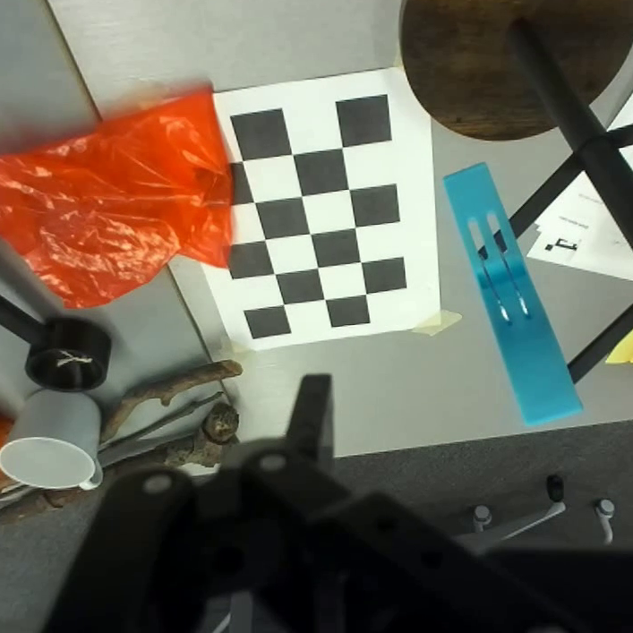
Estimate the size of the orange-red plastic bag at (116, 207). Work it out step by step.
Real size: about 18.3 cm
Endpoints: (7, 241), (229, 173)
Size in the image = sqrt((229 - 7)^2 + (241 - 173)^2) = 232 px
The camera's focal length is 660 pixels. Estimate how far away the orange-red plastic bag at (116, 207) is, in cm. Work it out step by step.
Distance from the camera = focal length * real size / size in the image = 660 * 18.3 / 232 = 52.1 cm
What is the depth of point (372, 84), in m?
0.490
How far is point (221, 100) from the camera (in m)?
0.488
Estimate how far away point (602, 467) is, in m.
2.119
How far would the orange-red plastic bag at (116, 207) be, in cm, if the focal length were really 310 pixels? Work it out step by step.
Distance from the camera = focal length * real size / size in the image = 310 * 18.3 / 232 = 24.5 cm
